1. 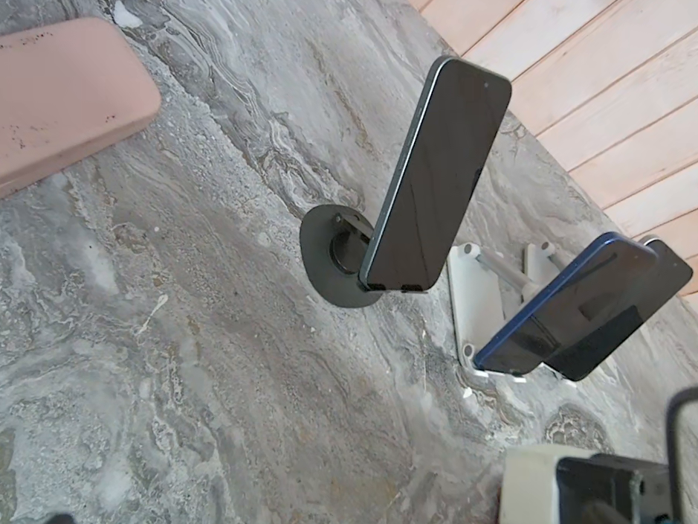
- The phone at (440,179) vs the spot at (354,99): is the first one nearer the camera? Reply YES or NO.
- YES
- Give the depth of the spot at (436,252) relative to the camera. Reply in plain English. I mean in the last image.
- That's 36.1 centimetres.
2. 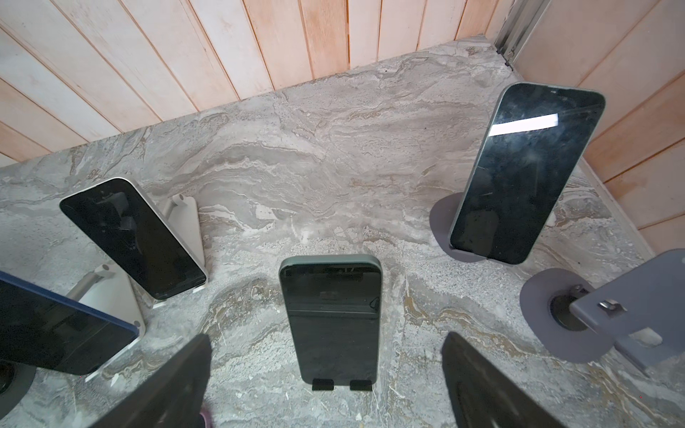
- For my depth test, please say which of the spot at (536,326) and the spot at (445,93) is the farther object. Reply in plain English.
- It's the spot at (445,93).
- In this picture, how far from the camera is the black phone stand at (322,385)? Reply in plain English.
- The depth is 23.1 centimetres.
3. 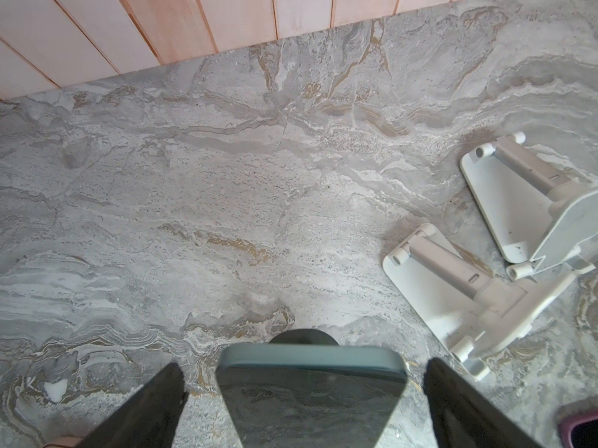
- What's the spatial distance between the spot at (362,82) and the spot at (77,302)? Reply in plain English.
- About 36.6 centimetres.
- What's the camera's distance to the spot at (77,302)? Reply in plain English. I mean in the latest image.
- The spot at (77,302) sits about 24.9 centimetres away.
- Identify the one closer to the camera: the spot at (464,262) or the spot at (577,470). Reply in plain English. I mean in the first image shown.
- That would be the spot at (577,470).
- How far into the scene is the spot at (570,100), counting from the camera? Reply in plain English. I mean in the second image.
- The depth is 18.5 centimetres.
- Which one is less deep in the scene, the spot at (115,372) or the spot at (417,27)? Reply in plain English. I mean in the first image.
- The spot at (115,372) is closest.
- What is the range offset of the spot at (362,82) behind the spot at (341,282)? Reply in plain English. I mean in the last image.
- Roughly 4.4 centimetres farther from the camera.
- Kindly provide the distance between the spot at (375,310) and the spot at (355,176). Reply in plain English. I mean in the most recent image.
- Somewhere around 12.7 centimetres.
